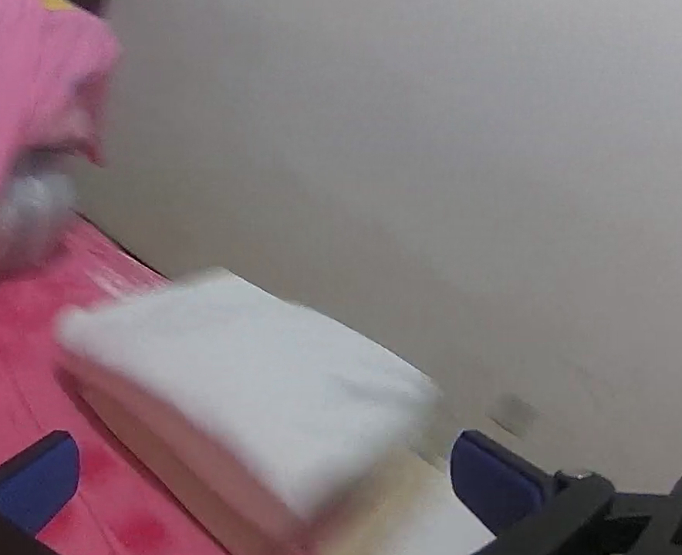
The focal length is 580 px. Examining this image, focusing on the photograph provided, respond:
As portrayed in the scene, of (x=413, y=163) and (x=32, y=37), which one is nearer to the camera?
(x=32, y=37)

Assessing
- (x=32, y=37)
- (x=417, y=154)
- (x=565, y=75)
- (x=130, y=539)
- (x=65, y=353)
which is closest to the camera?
(x=130, y=539)

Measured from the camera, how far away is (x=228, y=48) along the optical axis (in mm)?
1483

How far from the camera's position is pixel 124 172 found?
1732 millimetres

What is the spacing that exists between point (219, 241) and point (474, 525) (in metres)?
1.268

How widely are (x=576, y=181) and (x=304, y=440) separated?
98.0cm

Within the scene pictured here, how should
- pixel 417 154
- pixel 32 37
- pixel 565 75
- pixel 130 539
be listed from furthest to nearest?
1. pixel 417 154
2. pixel 565 75
3. pixel 32 37
4. pixel 130 539

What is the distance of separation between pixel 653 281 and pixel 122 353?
1089 mm

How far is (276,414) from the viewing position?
418 millimetres

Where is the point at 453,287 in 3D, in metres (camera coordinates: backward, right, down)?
(-1.316, 0.260, 0.022)

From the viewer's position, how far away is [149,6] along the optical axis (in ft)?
5.202

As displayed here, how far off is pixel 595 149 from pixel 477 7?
409 mm

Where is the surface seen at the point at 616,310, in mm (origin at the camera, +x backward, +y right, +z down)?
(-1161, 607, 66)

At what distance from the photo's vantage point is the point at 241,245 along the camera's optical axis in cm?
155.8

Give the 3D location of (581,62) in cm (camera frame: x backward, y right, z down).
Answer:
(-110.9, 52.9, -46.2)

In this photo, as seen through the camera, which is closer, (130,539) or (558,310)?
(130,539)

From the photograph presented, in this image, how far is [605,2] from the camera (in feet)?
3.469

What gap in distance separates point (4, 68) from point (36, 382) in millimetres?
350

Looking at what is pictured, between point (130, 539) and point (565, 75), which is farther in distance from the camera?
point (565, 75)

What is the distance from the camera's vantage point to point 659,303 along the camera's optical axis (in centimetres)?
111.6

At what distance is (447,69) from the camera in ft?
4.067

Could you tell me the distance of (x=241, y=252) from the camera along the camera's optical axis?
156.6 centimetres

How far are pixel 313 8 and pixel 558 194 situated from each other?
749 millimetres
